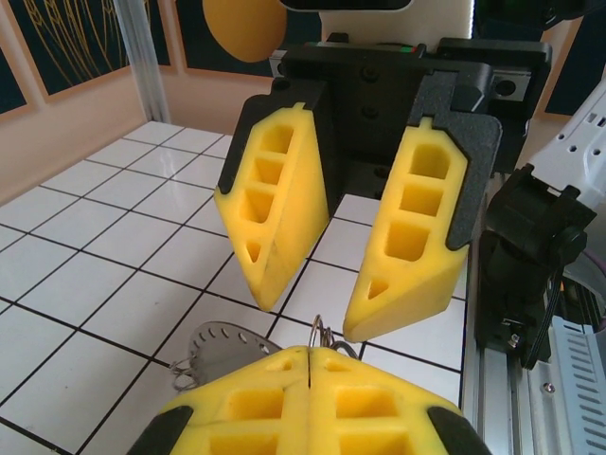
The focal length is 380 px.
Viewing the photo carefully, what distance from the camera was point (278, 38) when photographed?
71.1 cm

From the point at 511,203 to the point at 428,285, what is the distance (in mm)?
323

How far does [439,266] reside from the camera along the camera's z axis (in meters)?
0.098

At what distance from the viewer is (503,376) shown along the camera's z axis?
0.368 metres

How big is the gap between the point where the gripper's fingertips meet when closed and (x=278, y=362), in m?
0.014

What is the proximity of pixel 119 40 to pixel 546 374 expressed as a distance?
926 millimetres

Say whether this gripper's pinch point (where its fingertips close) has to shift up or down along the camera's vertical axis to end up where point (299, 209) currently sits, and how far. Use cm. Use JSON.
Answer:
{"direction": "up", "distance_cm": 4.1}

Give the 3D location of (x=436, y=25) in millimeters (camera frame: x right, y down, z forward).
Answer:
(45, -68, 123)

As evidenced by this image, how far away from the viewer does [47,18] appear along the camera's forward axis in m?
0.639

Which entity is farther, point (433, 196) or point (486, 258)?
point (486, 258)

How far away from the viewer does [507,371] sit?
0.377 m

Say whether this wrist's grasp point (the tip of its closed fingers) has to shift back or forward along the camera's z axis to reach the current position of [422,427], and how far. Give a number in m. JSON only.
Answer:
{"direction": "back", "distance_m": 0.035}

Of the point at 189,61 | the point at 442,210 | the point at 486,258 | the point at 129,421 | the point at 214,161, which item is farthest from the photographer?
the point at 189,61

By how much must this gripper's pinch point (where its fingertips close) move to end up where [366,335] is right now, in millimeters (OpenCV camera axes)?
(18, -3, 16)

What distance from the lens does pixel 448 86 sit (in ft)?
0.363

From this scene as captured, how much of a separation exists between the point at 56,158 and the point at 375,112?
2.486ft

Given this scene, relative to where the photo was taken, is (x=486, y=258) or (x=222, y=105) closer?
(x=486, y=258)

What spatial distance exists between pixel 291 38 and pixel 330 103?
64.8 centimetres

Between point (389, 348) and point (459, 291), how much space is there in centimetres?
12.8

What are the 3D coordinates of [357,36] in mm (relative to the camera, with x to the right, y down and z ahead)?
(21, -71, 137)

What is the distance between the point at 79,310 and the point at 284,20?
59.0cm

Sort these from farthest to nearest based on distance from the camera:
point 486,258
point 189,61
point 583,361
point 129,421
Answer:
point 189,61 > point 486,258 > point 583,361 > point 129,421

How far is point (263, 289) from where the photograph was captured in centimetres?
11.1

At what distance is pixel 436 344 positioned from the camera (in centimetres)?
39.8

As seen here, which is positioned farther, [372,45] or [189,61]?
[189,61]

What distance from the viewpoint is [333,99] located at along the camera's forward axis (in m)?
0.139

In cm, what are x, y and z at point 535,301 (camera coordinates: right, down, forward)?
(26.5, 8.2, 41.9)
